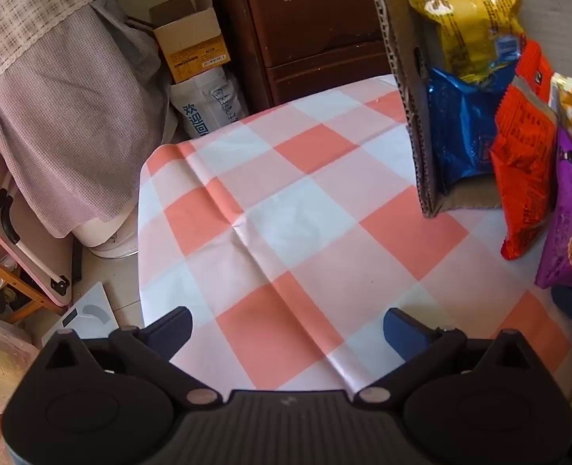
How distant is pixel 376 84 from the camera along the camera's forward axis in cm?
30.0

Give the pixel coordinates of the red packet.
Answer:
(524,165)

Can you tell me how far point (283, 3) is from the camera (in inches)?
14.91

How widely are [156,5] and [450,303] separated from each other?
89.8 centimetres

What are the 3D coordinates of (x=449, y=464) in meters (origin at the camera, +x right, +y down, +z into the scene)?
(0.028, 0.040, 0.033)

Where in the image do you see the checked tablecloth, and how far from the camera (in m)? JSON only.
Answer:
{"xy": [291, 219], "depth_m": 0.200}

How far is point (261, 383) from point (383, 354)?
6.7 centimetres

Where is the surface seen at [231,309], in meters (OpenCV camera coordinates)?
(-0.033, 0.046, 0.170)

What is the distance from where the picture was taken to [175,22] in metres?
0.428

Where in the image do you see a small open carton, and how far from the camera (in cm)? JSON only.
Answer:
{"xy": [192, 42], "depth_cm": 46.5}

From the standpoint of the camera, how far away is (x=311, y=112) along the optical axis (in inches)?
11.01

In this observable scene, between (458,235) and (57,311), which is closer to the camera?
(458,235)

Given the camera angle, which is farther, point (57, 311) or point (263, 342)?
point (57, 311)

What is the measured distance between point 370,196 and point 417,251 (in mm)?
52

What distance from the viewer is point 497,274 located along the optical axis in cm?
14.9

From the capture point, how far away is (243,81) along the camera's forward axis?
1.952ft

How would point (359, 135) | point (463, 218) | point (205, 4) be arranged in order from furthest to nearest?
1. point (205, 4)
2. point (359, 135)
3. point (463, 218)

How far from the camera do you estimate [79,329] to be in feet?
1.697

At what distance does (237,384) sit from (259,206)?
123mm

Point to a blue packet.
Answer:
(460,134)

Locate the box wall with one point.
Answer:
(410, 104)

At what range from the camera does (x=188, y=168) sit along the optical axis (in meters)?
0.259
